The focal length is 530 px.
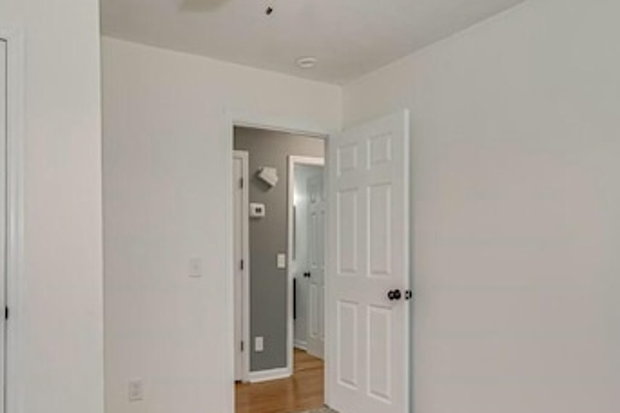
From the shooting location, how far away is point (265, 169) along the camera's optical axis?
492 centimetres

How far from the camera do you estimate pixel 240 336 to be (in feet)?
15.0

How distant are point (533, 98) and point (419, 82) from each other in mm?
860

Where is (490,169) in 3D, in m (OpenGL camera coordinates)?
(0.98, 0.20, -2.99)

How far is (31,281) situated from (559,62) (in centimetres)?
263

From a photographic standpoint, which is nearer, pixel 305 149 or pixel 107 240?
pixel 107 240

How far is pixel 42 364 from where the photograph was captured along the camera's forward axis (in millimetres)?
2221

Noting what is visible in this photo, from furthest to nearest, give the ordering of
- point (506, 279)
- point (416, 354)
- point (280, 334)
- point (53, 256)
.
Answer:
point (280, 334), point (416, 354), point (506, 279), point (53, 256)

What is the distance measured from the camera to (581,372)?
248 cm

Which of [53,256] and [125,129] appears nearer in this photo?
[53,256]

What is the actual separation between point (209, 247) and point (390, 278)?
47.2 inches

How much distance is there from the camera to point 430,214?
3345 millimetres

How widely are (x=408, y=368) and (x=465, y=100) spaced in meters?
1.65

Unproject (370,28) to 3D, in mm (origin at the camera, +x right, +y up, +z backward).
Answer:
(335, 996, -3090)

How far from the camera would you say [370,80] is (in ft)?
12.7

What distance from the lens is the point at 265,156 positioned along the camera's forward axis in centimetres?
498

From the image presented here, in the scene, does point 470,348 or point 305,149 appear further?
point 305,149

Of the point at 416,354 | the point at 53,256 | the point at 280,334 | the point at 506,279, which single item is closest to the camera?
the point at 53,256

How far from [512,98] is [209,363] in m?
2.42

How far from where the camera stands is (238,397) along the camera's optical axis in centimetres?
423

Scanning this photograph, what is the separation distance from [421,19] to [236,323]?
2.79 m

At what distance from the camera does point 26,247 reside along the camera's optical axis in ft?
7.28

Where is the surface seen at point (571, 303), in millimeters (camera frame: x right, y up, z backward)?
(1228, -462, -2541)
